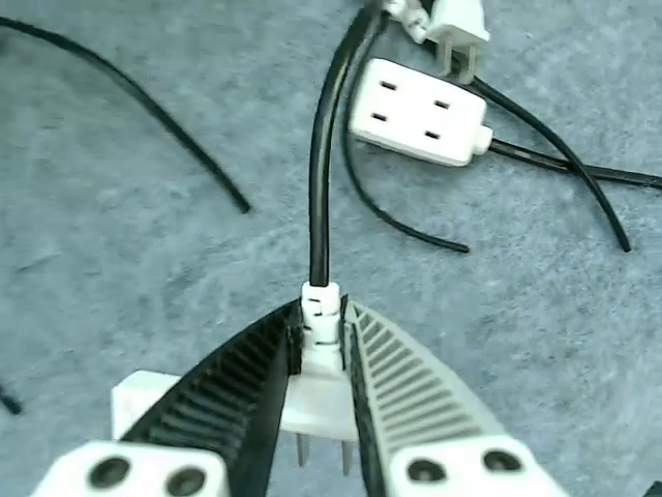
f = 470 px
Which is further into the scene, the white socket block seen at 419,112 or pixel 515,379? Reply in plain English. Pixel 515,379 is more distant.
How far away does pixel 563,178 sit from the point where this was shot? Reply in plain English. Close to 20.8 centimetres.
How far does the camera sit from pixel 611,63? Reply in plain English. Depth: 20.0 centimetres.
Camera-to-pixel 593,134 range? Reply in plain English. It's about 20.5 centimetres away.
Distance of pixel 80,46 from the lens? Reply in plain English. Close to 19.3 centimetres.
Looking at this photo, what's the depth of pixel 585,347? Reply in plain English. 22.2 centimetres, roughly.
Range to pixel 434,257? Reply in plain English. Roughly 21.3 centimetres.
